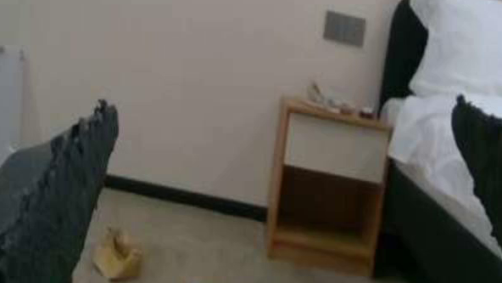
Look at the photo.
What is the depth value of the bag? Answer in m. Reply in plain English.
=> The estimated depth of the bag from the camera is 1.25 metres.
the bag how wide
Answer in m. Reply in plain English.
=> Measured across, the bag comes to 0.14 metres.
